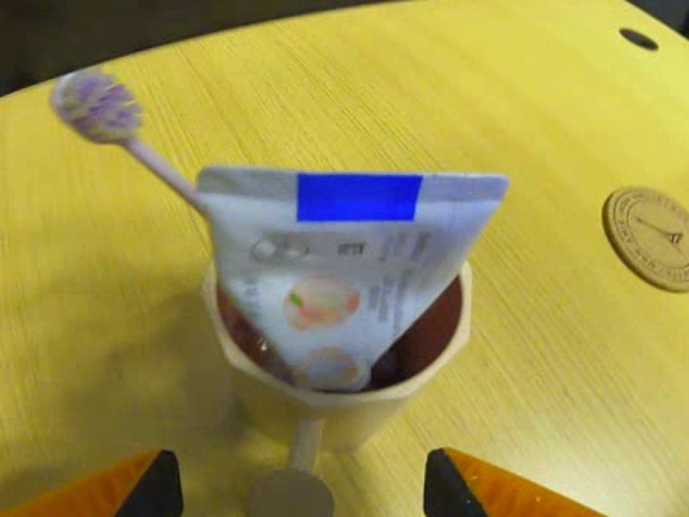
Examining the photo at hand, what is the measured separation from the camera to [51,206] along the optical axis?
10.05 inches

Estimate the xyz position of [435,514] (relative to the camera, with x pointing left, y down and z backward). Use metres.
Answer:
(-0.029, 0.087, -0.129)

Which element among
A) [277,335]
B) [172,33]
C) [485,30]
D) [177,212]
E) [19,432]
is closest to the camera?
[277,335]

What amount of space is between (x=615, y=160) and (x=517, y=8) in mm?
270

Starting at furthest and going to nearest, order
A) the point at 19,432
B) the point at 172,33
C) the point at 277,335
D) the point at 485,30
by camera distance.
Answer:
the point at 485,30, the point at 172,33, the point at 19,432, the point at 277,335

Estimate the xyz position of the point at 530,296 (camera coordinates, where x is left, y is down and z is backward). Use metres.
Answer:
(-0.100, 0.024, -0.254)

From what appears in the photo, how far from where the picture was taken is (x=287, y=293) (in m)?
0.09

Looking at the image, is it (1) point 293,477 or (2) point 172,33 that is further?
(2) point 172,33

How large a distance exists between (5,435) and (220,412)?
10.6cm

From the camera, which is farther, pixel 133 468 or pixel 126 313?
pixel 126 313

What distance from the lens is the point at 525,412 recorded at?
21.5 cm

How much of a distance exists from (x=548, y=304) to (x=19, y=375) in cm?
27.4

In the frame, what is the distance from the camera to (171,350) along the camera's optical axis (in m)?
0.22

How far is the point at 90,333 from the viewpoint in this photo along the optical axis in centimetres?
21.5

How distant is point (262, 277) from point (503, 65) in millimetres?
390

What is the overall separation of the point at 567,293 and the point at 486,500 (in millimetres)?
177

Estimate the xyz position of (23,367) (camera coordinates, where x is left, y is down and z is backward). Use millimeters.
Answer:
(153, 62, -198)

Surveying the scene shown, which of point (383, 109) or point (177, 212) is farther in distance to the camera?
point (383, 109)

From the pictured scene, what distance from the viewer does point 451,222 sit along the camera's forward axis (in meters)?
0.08

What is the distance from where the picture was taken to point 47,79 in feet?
1.00

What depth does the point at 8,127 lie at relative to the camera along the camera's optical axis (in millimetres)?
291

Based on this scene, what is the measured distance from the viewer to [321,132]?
0.31 m

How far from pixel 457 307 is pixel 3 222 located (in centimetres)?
26.1
